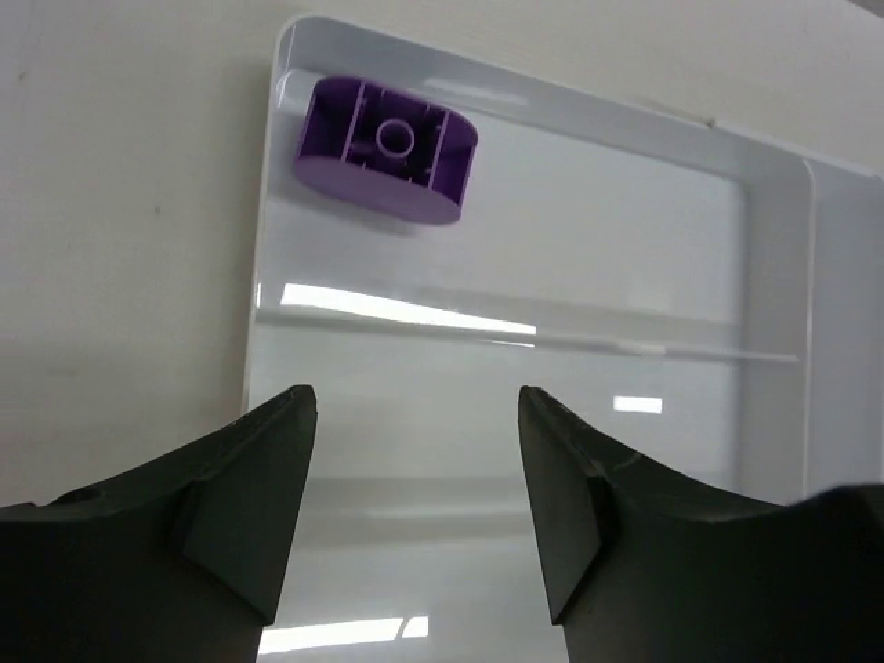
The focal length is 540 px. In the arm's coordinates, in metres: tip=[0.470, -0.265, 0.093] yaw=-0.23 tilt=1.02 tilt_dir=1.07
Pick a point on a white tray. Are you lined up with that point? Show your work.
White tray: at (688, 268)
Going straight down, the gripper lands at: (359, 392)
Error right in the picture ~ 0.174 m
Error up in the picture ~ 0.061 m
Picture right, in the arm's axes = (cos(yaw), sin(yaw)) = (cos(-0.23), sin(-0.23)) = (0.974, -0.228)
Picture up, in the arm's axes = (-sin(yaw), cos(yaw)) = (0.228, 0.974)
Move = error right * picture right + error up * picture up = 0.174 * (0.974, -0.228) + 0.061 * (0.228, 0.974) = (0.183, 0.020) m
New position = tip + move = (0.470, -0.265) + (0.183, 0.020) = (0.653, -0.245) m
Distance to move = sqrt(0.183**2 + 0.020**2) = 0.184 m
Lined up (within 0.02 m)? 0.184 >= 0.02, so no
